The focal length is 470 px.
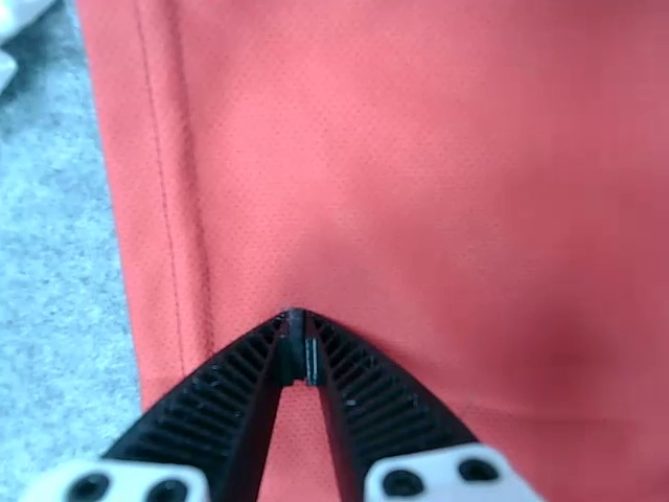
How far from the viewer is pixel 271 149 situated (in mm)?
111

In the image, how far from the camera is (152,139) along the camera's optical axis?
0.109 metres

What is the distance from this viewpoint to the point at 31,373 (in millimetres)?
128

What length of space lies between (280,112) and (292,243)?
0.031 m

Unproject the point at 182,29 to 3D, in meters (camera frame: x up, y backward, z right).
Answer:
(0.047, -0.104, -0.030)

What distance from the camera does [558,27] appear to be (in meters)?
0.101

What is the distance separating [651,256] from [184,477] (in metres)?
0.113

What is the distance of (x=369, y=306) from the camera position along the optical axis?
0.394 ft

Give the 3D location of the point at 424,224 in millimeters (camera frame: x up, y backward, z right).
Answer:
(5, -114, 25)

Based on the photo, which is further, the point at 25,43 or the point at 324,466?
the point at 324,466

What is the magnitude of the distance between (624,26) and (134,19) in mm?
104

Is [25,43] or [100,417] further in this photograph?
[100,417]

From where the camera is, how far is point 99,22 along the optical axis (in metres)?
0.103

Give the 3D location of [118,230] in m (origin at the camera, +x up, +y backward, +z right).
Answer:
(0.004, -0.116, -0.049)

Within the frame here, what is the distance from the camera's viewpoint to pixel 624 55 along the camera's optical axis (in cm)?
10.3

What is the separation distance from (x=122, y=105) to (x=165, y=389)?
2.81 inches

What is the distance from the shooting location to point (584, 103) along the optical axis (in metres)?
0.106

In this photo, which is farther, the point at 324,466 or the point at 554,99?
the point at 324,466

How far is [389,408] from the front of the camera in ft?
0.295
